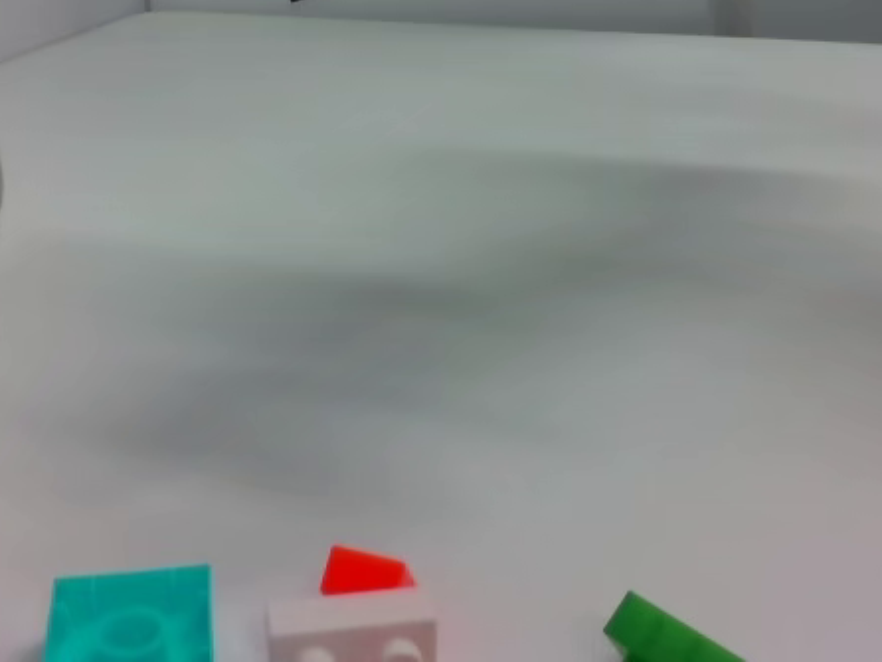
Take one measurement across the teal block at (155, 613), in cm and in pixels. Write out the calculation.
Real size ≈ 3.2 cm
Opposite edges: (50, 613), (212, 613)
Size in pixels = 212 - 50 = 162 px
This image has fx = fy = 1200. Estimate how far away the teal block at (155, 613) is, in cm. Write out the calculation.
Distance = focal length * real size / size in pixels = 1200 * 3.2 / 162 = 23.7 cm
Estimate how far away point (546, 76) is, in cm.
66.2
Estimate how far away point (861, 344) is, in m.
0.356
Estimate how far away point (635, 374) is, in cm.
34.3
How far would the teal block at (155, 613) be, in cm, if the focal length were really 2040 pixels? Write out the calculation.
Distance = focal length * real size / size in pixels = 2040 * 3.2 / 162 = 40.3 cm
